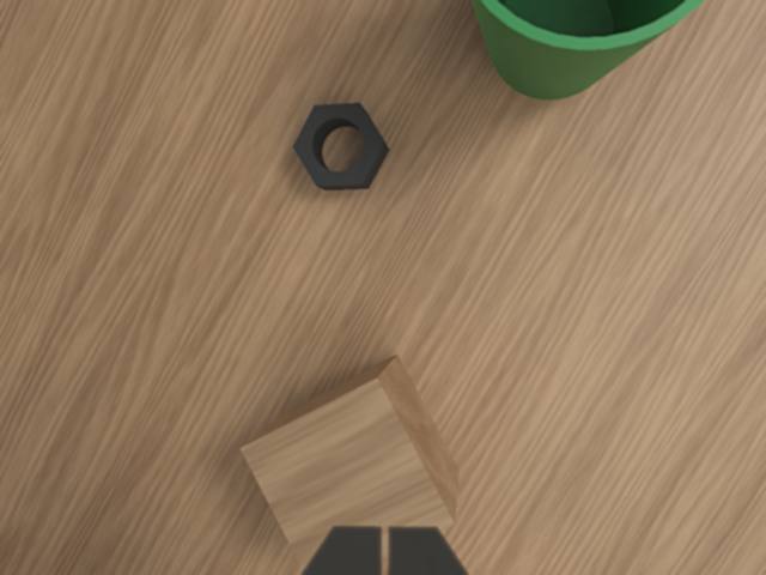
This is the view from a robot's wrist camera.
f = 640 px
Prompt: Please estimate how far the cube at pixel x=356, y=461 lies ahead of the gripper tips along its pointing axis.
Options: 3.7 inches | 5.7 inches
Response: 3.7 inches

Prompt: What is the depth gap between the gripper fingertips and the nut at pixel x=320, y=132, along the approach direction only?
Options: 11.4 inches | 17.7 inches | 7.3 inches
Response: 7.3 inches

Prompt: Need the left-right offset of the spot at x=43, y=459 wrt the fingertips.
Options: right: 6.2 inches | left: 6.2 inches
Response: left: 6.2 inches

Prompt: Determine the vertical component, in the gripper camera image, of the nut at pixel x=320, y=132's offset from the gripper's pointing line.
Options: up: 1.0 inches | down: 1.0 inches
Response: up: 1.0 inches

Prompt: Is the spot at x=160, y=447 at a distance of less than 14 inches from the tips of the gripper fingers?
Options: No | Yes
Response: Yes

